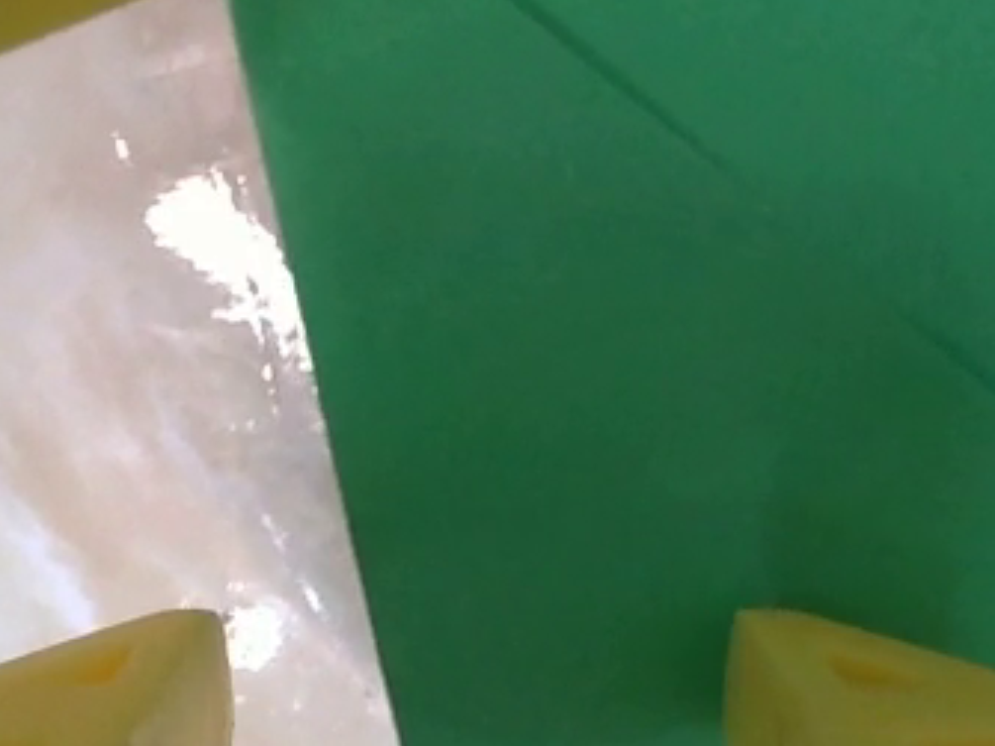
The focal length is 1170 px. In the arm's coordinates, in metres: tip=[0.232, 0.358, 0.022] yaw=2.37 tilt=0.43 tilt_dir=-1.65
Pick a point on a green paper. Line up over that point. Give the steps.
Green paper: pixel (622, 420)
Where the gripper would land: (515, 603)
Error right in the picture ≈ 0.009 m
Error up in the picture ≈ 0.018 m
Picture right, in the arm's axes = (cos(yaw), sin(yaw)) = (cos(2.37), sin(2.37)) = (-0.717, 0.697)
Picture up, in the arm's axes = (-sin(yaw), cos(yaw)) = (-0.697, -0.717)
Move = error right × picture right + error up × picture up = 0.009 × (-0.717, 0.697) + 0.018 × (-0.697, -0.717) = (-0.019, -0.007) m
New position = tip + move = (0.232, 0.358) + (-0.019, -0.007) = (0.213, 0.351) m
Distance to move = √((-0.019)² + (-0.007)²) = 0.02025 m
Lined up before moving (within 0.02 m)? 0.02025 ≥ 0.02, so no
